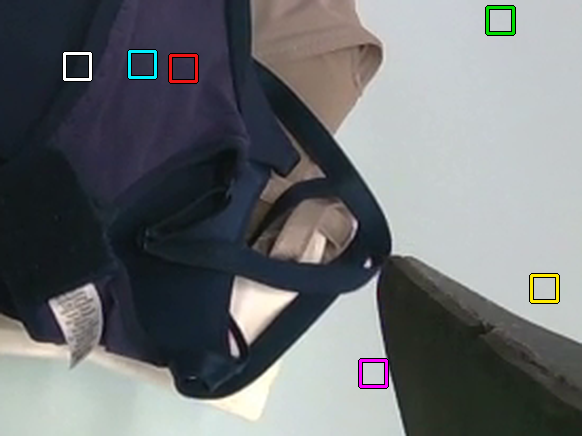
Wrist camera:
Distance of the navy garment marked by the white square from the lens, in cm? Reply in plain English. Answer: Close to 25.6 cm.
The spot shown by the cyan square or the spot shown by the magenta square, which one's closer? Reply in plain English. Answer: Looks like the spot shown by the cyan square.
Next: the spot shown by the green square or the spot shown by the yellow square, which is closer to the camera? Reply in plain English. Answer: Closer: the spot shown by the yellow square
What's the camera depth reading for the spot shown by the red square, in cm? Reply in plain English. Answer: Around 28.1 cm.
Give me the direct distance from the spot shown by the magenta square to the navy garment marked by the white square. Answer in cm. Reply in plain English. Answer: 23.5 cm or so.
